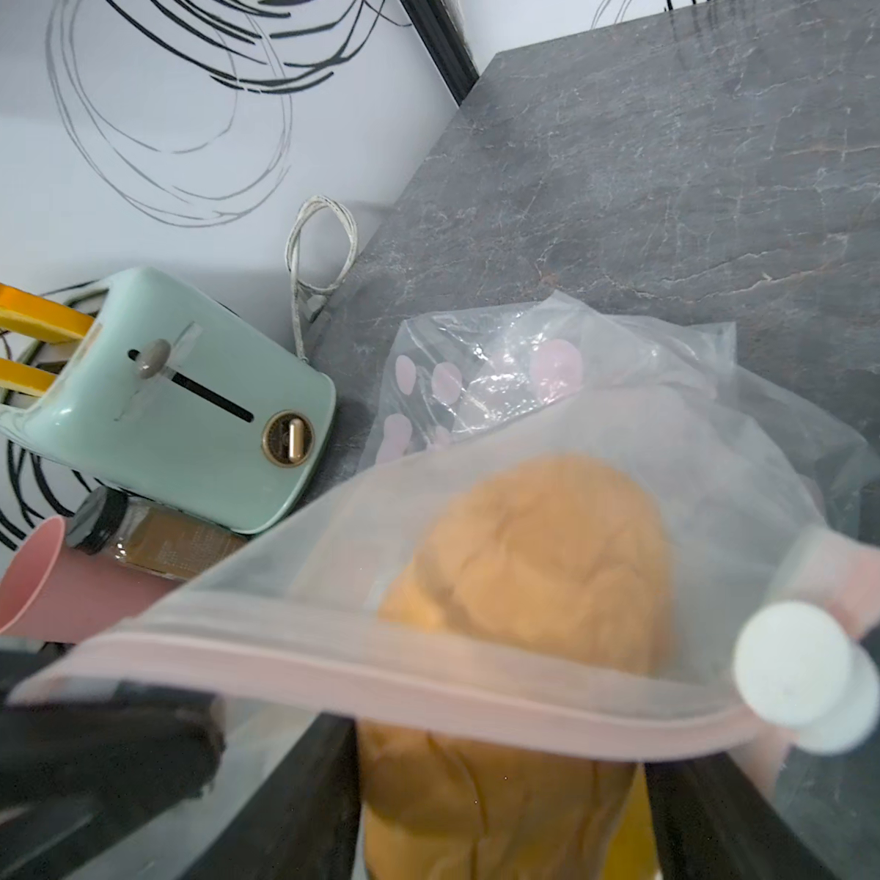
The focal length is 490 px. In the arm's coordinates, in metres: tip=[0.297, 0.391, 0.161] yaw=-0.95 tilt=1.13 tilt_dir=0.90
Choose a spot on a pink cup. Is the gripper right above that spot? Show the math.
Pink cup: pixel (66, 594)
Where the gripper would land: (508, 718)
Error right in the image ≈ -0.367 m
Error up in the image ≈ 0.087 m
Image right, in the arm's axes = (cos(yaw), sin(yaw)) = (cos(-0.95), sin(-0.95)) = (0.582, -0.813)
Image up, in the arm's axes = (-sin(yaw), cos(yaw)) = (0.813, 0.582)
Move = error right × image right + error up × image up = -0.367 × (0.582, -0.813) + 0.087 × (0.813, 0.582) = (-0.143, 0.349) m
Goal = tip + move = (0.297, 0.391) + (-0.143, 0.349) = (0.154, 0.740) m
Distance to move = √((-0.143)² + 0.349²) = 0.377 m
Lined up (within 0.02 m)? 0.377 ≥ 0.02, so no
